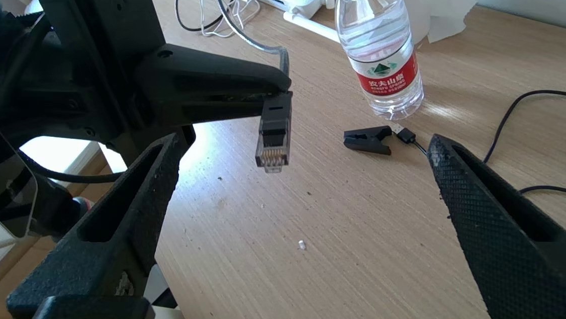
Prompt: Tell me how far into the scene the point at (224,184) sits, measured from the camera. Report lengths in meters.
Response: Its depth is about 0.485 m.

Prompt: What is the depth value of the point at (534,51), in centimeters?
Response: 35.8 cm from the camera.

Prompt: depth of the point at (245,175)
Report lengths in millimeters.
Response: Depth: 474 mm.

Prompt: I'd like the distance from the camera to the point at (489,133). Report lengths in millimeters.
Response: That's 345 mm.

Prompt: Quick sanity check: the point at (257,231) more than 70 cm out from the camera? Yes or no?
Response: No

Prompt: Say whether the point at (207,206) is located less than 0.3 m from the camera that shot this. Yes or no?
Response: No

